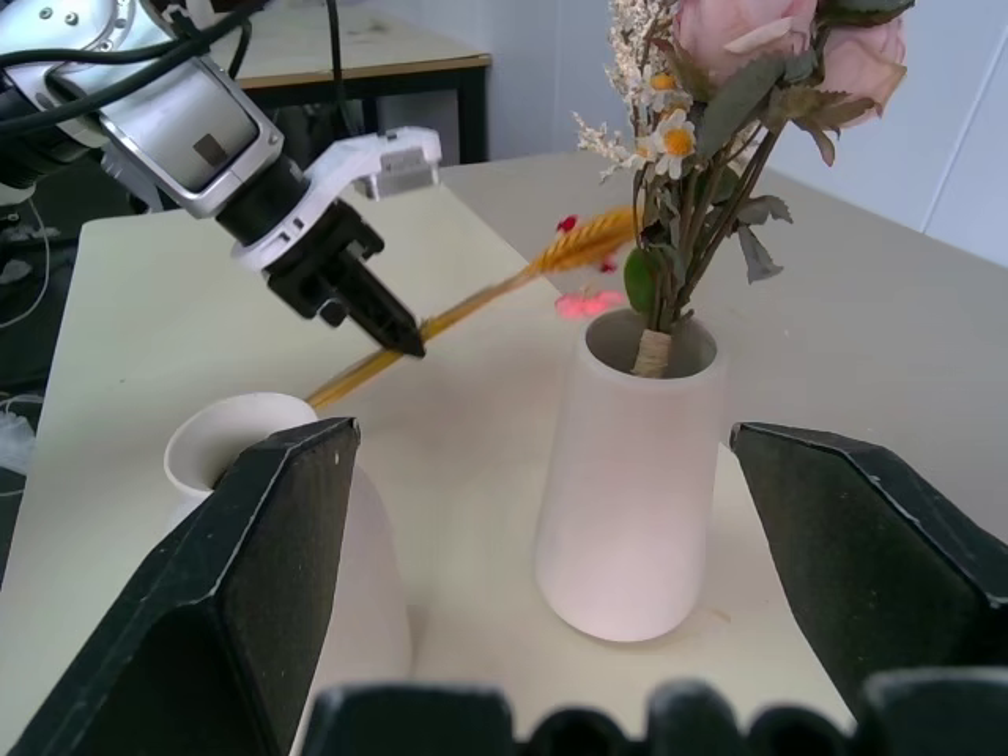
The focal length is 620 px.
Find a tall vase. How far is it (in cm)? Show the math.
Location: (621, 544)
Edge pixels: (552, 465), (713, 489)
Size in the image = sqrt((713 - 552)^2 + (489 - 465)^2) = 163 px
True size ≈ 6.3 cm
Depth = focal length * true size / size in the image = 620 * 6.3 / 163 = 24.0 cm
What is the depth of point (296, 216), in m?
0.293
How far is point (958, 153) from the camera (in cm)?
58.2
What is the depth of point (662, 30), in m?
0.190
